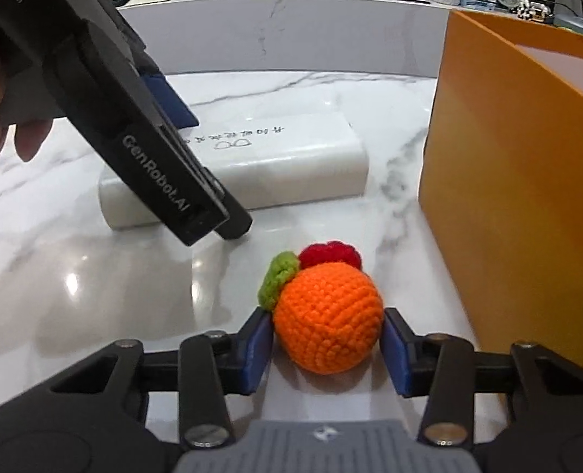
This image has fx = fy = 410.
From the look of it, pixel x=96, y=68 is 0.3 ft from the camera.
The distance between the lens and pixel x=167, y=282 is 0.6 ft.
In this image, the depth of pixel x=222, y=43 is roughly 4.8 ft.
